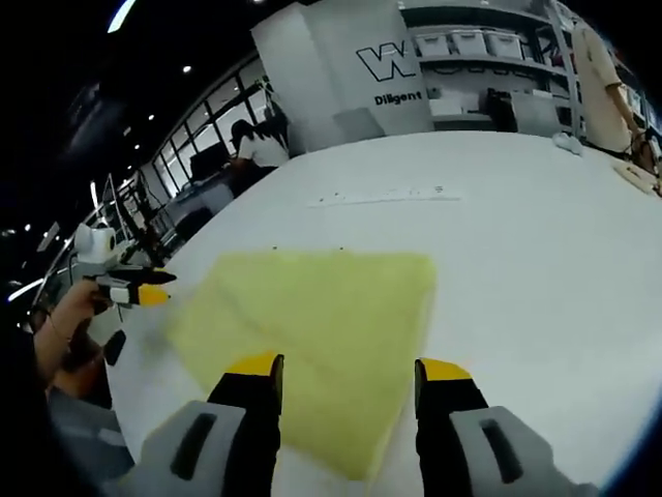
Estimate the true distance between point (354,117) and point (193,386). Answer: about 207.9 cm
Estimate the true distance between point (224,326) and point (525,307). Answer: about 32.5 cm
Estimate the true distance between point (389,93) and point (354,129). Answer: about 48.8 cm
For this image, determine the depth of point (525,307). Answer: about 13.8 cm
Tell me whether point (487,203) is closer to the camera than point (354,117). Yes or no? Answer: yes
Looking at this photo, what's the depth of point (224,326)? Answer: about 23.4 cm
